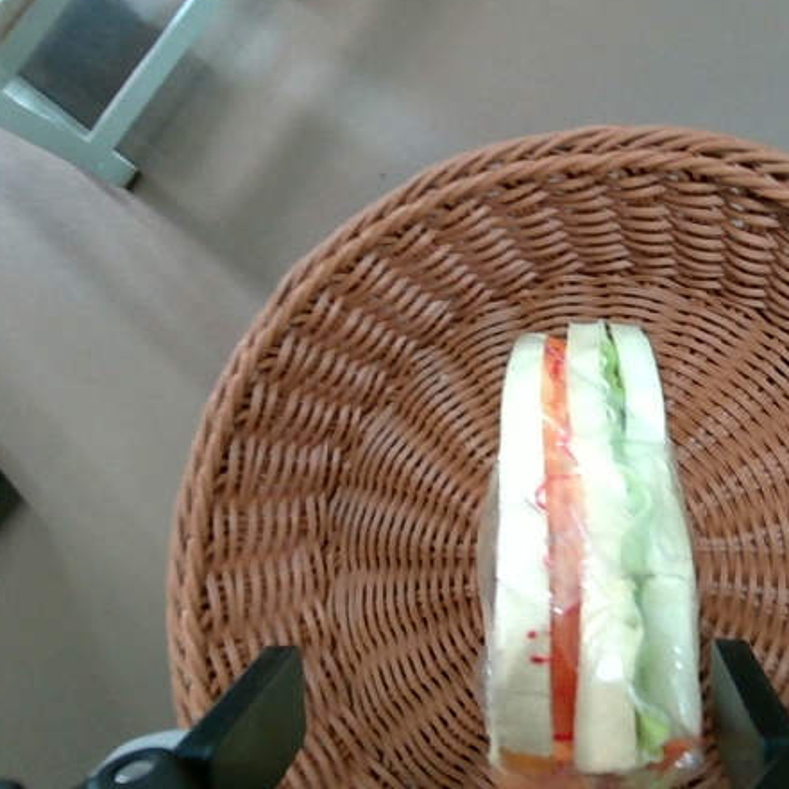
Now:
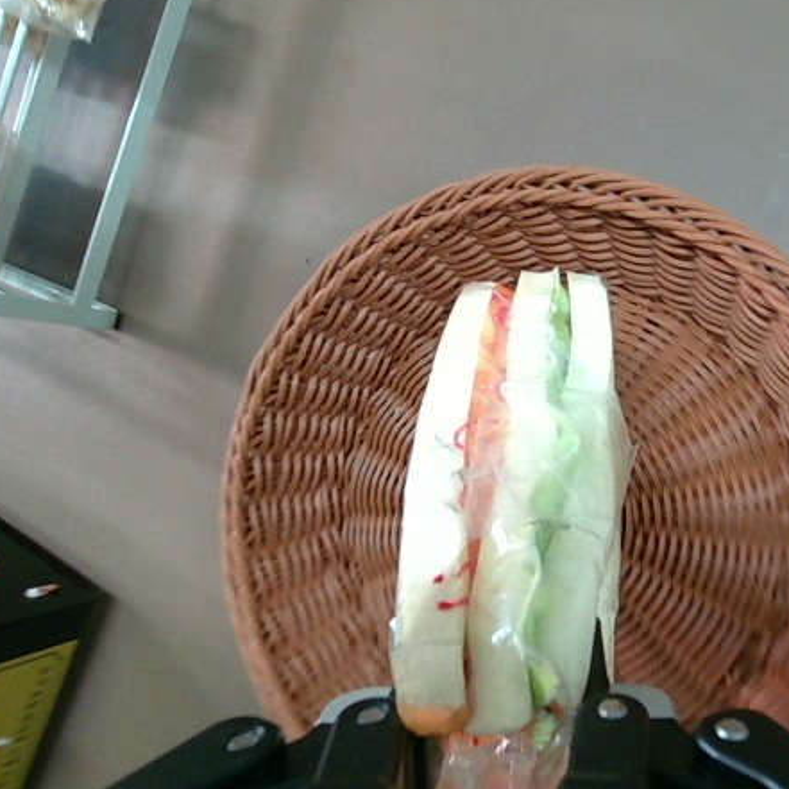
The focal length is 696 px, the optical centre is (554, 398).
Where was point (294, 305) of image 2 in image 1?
[365, 214]
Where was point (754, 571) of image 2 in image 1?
out of view
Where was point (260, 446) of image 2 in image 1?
[269, 372]
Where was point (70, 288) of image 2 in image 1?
[88, 127]
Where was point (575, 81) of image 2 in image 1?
[760, 65]
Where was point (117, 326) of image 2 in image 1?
[130, 186]
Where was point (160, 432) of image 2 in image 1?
[143, 322]
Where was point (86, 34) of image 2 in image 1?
out of view
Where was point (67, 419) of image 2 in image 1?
[35, 275]
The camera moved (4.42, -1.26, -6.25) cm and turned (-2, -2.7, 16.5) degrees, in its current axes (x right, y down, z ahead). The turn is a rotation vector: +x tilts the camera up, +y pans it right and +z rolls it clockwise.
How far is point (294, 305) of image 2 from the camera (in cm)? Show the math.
In image 1: (365, 214)
Lens distortion: small
Corrected for the turn = (365, 214) rotated by (2, 2.7, -16.5) degrees = (350, 247)
Disparity in y = 247 - 305 = -58 px
Pixels from centre = 247 - 398 = -151 px
Depth = (focal length · move down - pixels from centre · move ahead) / disparity = (696 · (-1.26) - (-151) · (-6.25)) / (-58) = (-876.96 - 943.75) / (-58) = -1820.71 / (-58) = 31.4 cm
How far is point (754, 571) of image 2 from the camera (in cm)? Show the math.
In image 1: out of view, so can't triangulate
Depth ≈ 29.2 cm
